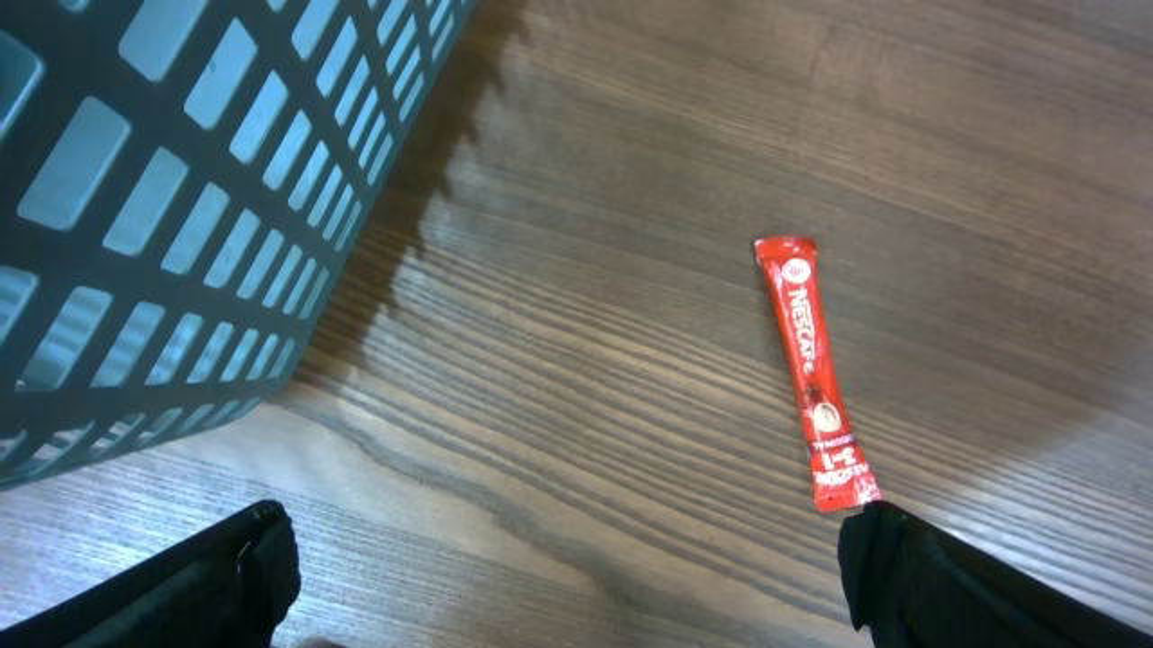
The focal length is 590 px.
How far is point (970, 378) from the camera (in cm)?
33.6
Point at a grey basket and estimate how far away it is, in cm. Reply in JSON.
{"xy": [206, 116], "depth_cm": 14.9}
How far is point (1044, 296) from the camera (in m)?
0.346
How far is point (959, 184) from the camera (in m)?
0.353
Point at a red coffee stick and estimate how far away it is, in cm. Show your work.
Pixel: (847, 488)
Edges: (782, 235), (850, 506)
Size in the image = sqrt((850 - 782)^2 + (506 - 235)^2) = 279 px
Physical size ≈ 15.4 cm
Depth = focal length * physical size / size in the image = 590 * 15.4 / 279 = 32.6 cm
